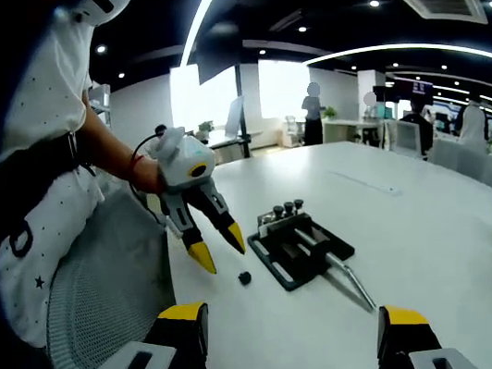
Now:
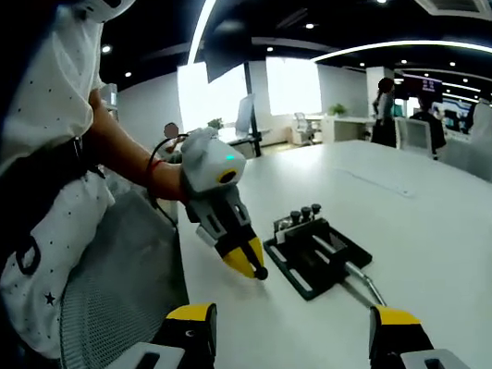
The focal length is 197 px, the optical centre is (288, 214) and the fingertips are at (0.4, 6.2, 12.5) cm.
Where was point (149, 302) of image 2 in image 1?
[137, 297]
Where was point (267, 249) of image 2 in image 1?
[251, 243]
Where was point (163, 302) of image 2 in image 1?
[151, 297]
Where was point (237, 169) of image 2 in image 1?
[207, 163]
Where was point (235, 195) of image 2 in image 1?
[211, 187]
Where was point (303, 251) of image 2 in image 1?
[286, 244]
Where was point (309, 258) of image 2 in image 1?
[290, 251]
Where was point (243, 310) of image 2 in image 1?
[226, 301]
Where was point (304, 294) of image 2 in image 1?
[286, 285]
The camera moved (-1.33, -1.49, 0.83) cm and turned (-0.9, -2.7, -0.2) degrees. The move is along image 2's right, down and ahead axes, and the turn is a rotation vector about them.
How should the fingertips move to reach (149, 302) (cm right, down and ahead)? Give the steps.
Match in image 1: (137, 297)
Lens distortion: too large to triangulate
Depth ≈ 21.3 cm
Right of the camera ≈ -20.3 cm
Down from the camera ≈ 12.9 cm
From the fingertips = (right, down, depth) − fingertips = (-20.3, 12.9, 21.3) − (0.4, 6.2, 12.5) = (-20.7, 6.7, 8.8) cm
Between the fingers? no
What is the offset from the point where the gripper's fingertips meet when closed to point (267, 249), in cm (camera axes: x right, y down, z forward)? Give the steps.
Match in image 1: (251, 243)
Lens distortion: small
Without the rotation = (251, 243) rotated by (0.9, 2.7, 0.2) degrees = (261, 240)
Disparity in y = 240 − 249 = -9 px, too small to triangulate
Depth ≈ 34.9 cm
Right of the camera = (x − centre x) × depth ÷ focal length = (267 − 288) × 34.9 ÷ 197 = -3.7 cm
Down from the camera = (y − centre y) × depth ÷ focal length = (249 − 214) × 34.9 ÷ 197 = 6.2 cm
From the fingertips = (right, down, depth) − fingertips = (-3.7, 6.2, 34.9) − (0.4, 6.2, 12.5) = (-4.1, 0.0, 22.4) cm
Between the fingers? no
